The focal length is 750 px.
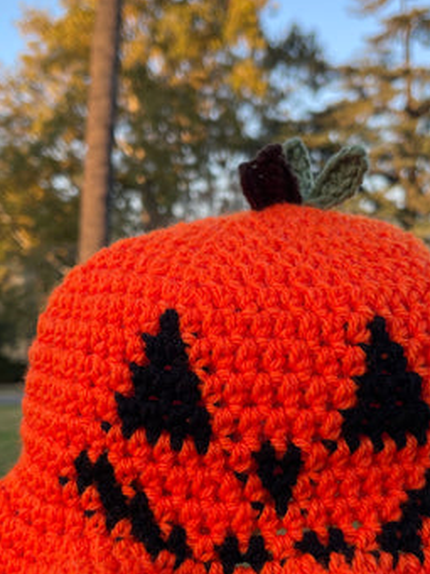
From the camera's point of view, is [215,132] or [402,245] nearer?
[402,245]

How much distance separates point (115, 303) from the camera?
0.87 m

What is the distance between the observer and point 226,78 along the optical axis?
16.6 metres

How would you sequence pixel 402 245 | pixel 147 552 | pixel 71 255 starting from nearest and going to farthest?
pixel 147 552, pixel 402 245, pixel 71 255

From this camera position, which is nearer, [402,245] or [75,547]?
[75,547]

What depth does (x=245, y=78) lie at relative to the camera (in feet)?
54.2

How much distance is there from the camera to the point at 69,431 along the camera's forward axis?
2.85 feet

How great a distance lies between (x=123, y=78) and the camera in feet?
52.0

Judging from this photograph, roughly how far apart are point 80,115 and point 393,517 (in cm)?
1499

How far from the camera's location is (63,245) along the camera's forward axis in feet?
50.6

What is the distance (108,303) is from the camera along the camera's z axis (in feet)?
2.87

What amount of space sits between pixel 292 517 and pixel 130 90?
15561 mm

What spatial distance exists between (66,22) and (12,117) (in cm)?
222

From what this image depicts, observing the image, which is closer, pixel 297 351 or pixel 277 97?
pixel 297 351

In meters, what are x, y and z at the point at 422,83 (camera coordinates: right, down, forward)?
(5.82, -5.64, 21.71)

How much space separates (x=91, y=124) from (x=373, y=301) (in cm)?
575

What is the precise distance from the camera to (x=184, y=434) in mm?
819

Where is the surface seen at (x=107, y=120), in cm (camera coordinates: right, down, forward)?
(-87, -133, 630)

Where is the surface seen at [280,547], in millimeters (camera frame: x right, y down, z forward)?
(73, 288, 808)

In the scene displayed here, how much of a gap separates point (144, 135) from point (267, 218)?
1498cm

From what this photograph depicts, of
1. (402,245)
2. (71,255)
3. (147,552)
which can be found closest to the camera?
(147,552)

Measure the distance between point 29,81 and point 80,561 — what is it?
16.3 meters

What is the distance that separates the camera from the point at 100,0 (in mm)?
6561
